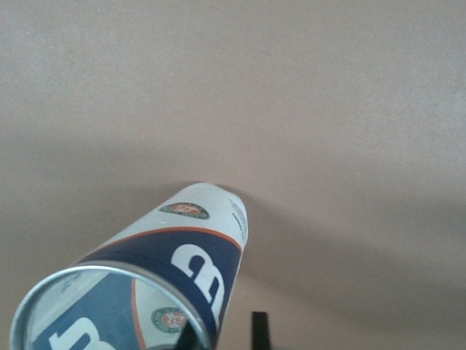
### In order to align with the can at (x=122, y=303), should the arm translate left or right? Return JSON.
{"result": "left"}

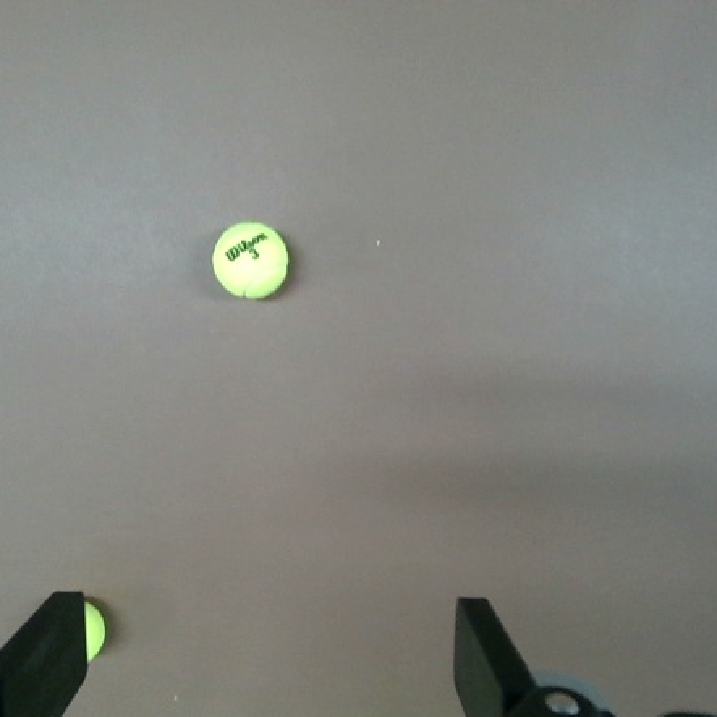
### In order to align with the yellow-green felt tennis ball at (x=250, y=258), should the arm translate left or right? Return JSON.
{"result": "left"}

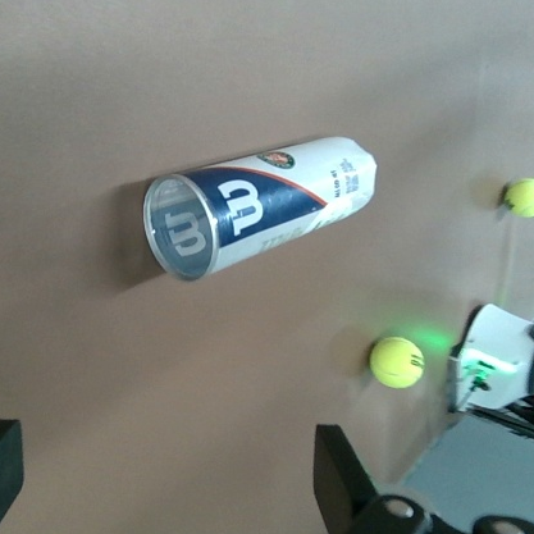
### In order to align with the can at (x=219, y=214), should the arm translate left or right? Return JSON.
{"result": "right"}

